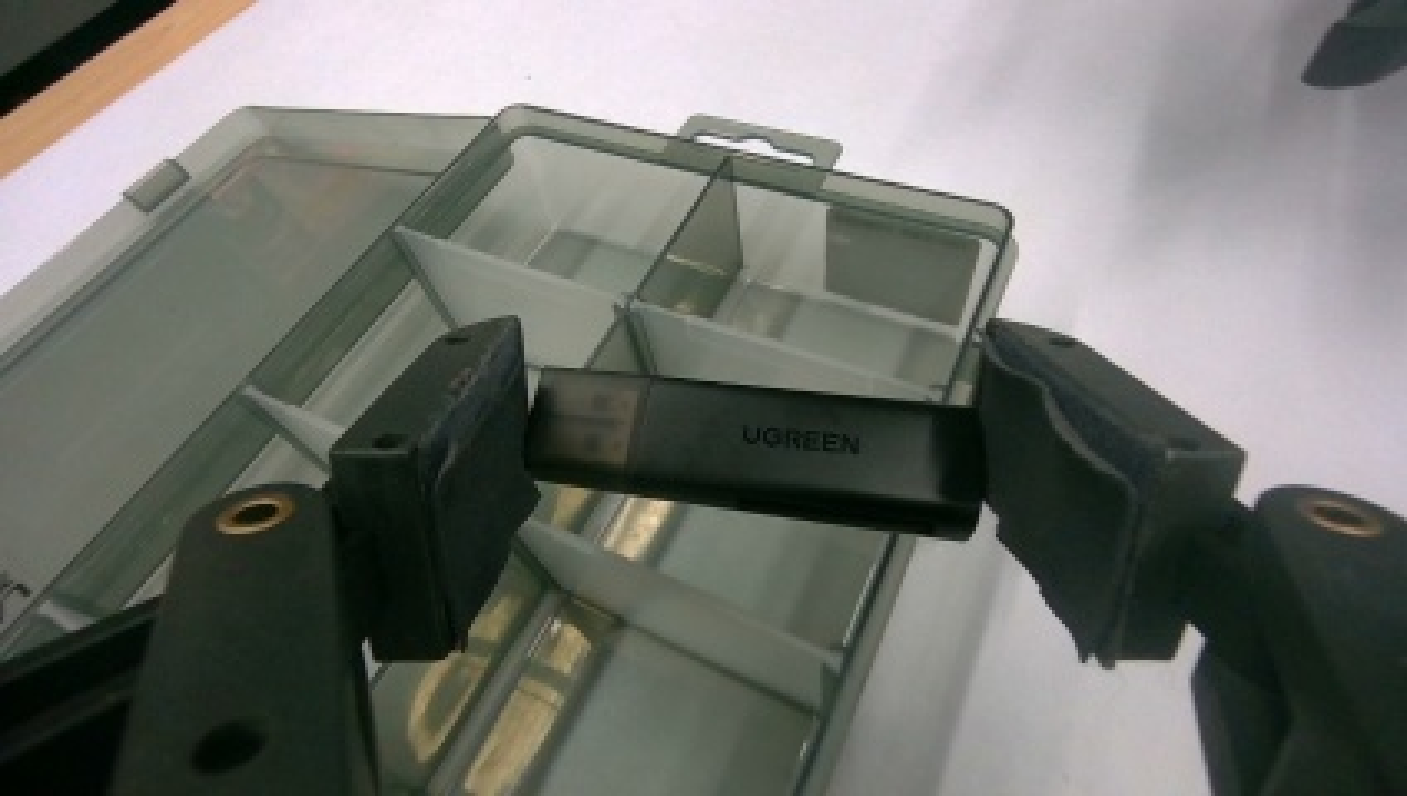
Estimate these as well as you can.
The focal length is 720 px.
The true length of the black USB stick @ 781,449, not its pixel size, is 60 millimetres.
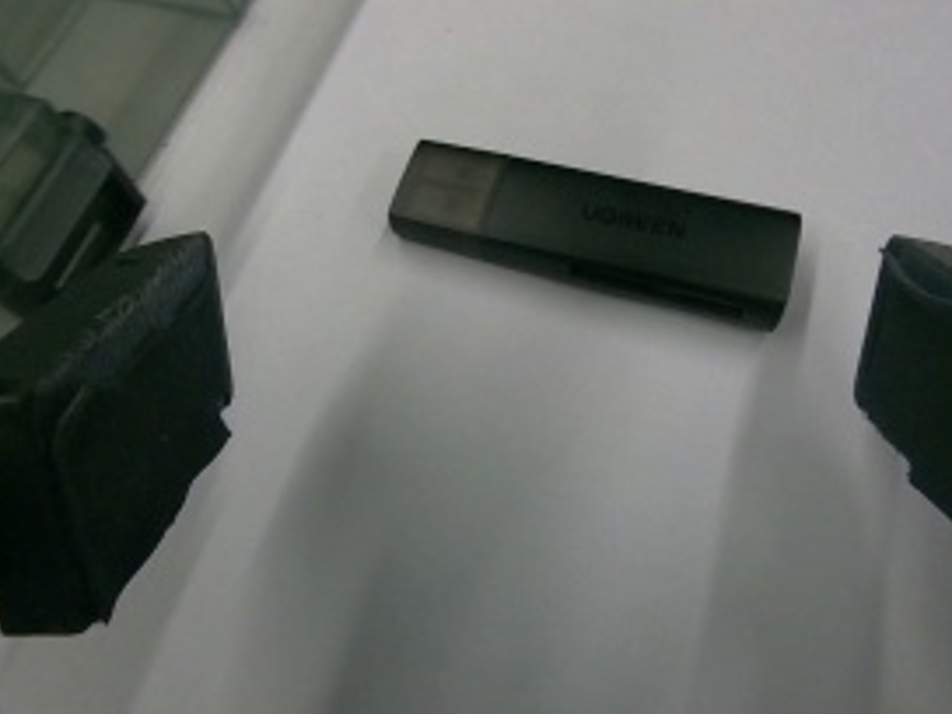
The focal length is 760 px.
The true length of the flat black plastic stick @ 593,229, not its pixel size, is 62 millimetres.
